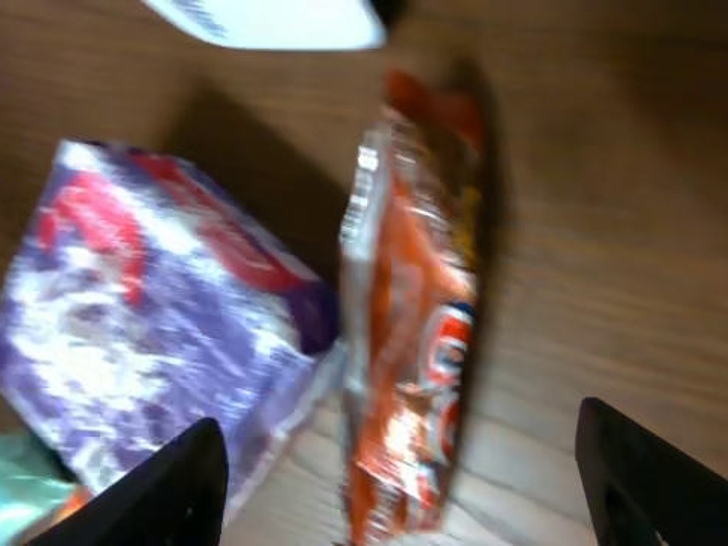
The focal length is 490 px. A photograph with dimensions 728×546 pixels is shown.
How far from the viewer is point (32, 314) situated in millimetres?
194

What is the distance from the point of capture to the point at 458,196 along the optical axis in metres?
0.159

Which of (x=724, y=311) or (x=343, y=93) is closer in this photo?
(x=724, y=311)

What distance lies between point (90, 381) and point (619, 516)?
0.174m

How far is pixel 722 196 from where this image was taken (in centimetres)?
15.4

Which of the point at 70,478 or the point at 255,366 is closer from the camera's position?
the point at 255,366

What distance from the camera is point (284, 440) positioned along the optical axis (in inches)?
8.24

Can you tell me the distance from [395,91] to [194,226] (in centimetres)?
8.3

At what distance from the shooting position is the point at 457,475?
0.199 meters

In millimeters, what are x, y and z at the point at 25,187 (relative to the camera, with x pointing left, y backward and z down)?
(188, -280, -48)

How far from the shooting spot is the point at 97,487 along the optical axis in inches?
7.76

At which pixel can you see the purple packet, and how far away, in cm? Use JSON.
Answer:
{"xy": [149, 328], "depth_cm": 17.5}

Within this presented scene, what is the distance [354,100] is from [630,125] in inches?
4.08

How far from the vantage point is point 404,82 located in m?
0.163

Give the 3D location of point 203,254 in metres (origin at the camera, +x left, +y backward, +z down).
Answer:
(0.055, -0.171, -0.007)

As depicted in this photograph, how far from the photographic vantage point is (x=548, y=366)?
18.1 cm

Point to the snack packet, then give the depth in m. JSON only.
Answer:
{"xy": [414, 349], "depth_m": 0.163}

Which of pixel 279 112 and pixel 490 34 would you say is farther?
pixel 279 112

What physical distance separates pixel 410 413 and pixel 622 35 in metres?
0.146
